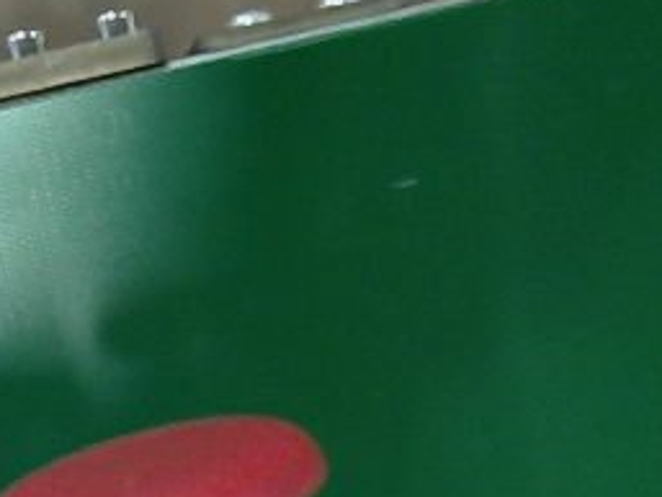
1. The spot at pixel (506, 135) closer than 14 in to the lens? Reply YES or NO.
YES
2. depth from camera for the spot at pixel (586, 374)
Approx. 7.9 in
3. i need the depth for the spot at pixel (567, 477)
Approx. 7.9 in
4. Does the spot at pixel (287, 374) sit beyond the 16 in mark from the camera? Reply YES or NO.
NO
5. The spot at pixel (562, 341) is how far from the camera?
Approx. 7.8 in
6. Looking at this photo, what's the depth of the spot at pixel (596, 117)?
Approx. 7.7 in
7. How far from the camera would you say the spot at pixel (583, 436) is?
Approx. 7.9 in
